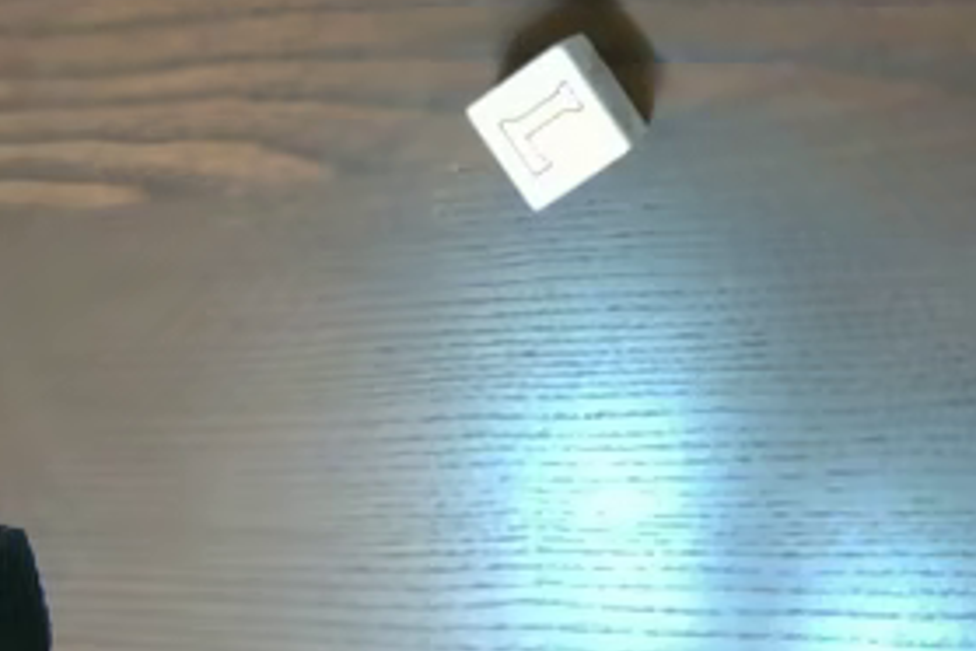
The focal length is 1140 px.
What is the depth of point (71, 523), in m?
0.36
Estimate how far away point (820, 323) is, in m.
0.30
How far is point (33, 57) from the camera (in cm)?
33.0
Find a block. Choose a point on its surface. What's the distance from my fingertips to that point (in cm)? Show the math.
Where the fingertips would meet: at (539, 592), depth: about 9.5 cm
Block: at (554, 117), depth: about 27.0 cm
Forward = object depth - fingertip depth = 27.0 - 9.5 = 17.5 cm
Right of the fingertips: about 0.2 cm
Down from the fingertips: about -5.1 cm
Total distance = sqrt(forward^2 + right^2 + down^2) = sqrt(17.5^2 + 0.2^2 + (-5.1)^2) = 18.2 cm
